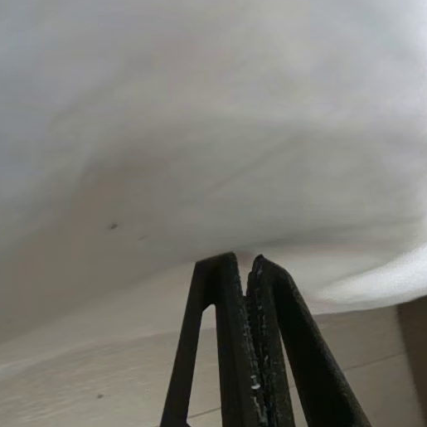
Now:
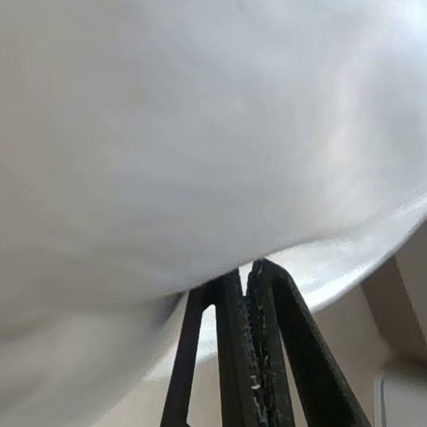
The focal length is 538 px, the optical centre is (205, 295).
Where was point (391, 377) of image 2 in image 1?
out of view
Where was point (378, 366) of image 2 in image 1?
out of view
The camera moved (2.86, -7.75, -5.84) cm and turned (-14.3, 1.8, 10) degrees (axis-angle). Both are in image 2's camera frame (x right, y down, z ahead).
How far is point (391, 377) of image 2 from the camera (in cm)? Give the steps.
Match in image 1: out of view, so can't triangulate
Depth ≈ 68.5 cm
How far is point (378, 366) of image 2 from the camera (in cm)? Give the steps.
Match in image 1: out of view, so can't triangulate
Depth ≈ 70.9 cm
